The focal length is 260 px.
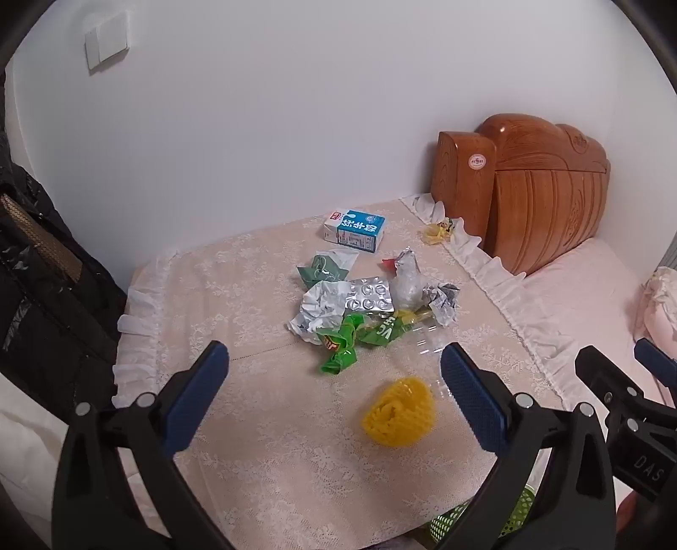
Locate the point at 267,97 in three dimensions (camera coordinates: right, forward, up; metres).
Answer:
(-0.119, 0.378, 0.320)

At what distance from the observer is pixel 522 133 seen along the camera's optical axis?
1.554 ft

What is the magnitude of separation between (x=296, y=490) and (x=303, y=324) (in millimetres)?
228

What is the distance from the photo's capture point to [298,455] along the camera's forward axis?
24.8 centimetres

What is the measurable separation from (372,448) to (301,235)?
413mm

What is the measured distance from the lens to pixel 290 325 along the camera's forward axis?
0.38m

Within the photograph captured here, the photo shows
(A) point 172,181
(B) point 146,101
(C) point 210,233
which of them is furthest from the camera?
(C) point 210,233

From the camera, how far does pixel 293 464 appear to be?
9.41 inches

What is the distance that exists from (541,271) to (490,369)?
844 millimetres

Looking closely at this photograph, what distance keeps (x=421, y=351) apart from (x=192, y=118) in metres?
0.54

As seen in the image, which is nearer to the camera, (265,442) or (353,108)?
(265,442)

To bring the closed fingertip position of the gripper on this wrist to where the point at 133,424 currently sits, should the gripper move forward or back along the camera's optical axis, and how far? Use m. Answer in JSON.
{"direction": "back", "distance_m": 0.083}

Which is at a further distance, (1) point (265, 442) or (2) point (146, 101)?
(2) point (146, 101)

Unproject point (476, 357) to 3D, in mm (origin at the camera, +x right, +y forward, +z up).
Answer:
(203, 318, -117)

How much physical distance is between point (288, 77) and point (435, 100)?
32.9 centimetres

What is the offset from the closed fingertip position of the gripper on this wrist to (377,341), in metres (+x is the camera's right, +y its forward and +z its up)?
(0.056, 0.193, -0.050)

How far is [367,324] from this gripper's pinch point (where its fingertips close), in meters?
0.23

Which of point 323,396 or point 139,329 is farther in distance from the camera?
point 139,329

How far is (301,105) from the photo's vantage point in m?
0.41

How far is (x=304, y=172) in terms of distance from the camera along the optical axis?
502mm

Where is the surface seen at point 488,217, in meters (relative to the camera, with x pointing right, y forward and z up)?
(0.403, 0.580, 0.152)

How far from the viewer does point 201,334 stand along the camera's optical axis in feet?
1.21

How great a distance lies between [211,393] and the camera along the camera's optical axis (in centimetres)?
8.4

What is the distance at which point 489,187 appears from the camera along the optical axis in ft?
1.74

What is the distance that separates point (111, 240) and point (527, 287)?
1288mm

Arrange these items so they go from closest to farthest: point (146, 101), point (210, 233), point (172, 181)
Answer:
1. point (146, 101)
2. point (172, 181)
3. point (210, 233)

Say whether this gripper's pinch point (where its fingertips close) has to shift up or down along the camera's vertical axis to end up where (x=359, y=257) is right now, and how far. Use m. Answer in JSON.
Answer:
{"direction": "up", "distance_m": 0.069}
